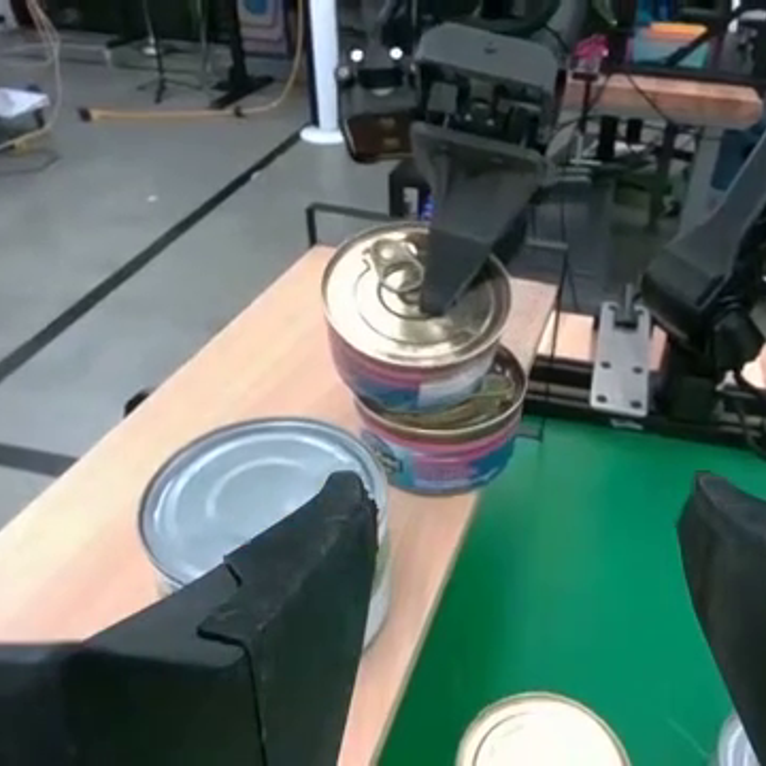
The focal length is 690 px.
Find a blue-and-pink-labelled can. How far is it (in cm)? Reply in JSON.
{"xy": [443, 450], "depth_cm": 32.7}
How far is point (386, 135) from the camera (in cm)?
35.6
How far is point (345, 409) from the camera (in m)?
0.393
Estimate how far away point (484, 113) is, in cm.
29.5
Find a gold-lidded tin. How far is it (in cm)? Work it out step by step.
Location: (537, 730)
Opposite edges: (469, 728), (609, 728)
Span in pixels = 609 - 469 = 140 px
Physical span: about 7.4 cm
Distance = focal length * physical span / span in pixels = 690 * 7.4 / 140 = 36.5 cm
